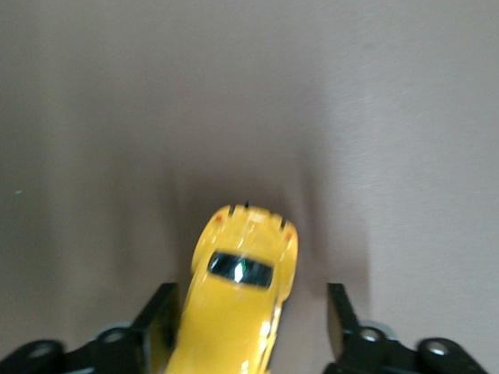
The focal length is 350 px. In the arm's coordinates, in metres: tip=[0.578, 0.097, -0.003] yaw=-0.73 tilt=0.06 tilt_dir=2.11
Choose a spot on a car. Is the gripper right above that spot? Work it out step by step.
Car: pixel (244, 262)
Spot straight below the gripper: (252, 297)
Error right in the image ≈ 0.001 m
Error up in the image ≈ 0.026 m
Image right, in the arm's axes = (cos(yaw), sin(yaw)) = (cos(-0.73), sin(-0.73)) = (0.745, -0.667)
Image up, in the arm's axes = (-sin(yaw), cos(yaw)) = (0.667, 0.745)
Move = error right × image right + error up × image up = 0.001 × (0.745, -0.667) + 0.026 × (0.667, 0.745) = (0.018, 0.019) m
Target = tip + move = (0.578, 0.097) + (0.018, 0.019) = (0.596, 0.116) m
Length of the move = √(0.018² + 0.019²) = 0.026 m
Lined up (within 0.02 m)? 0.026 ≥ 0.02, so no
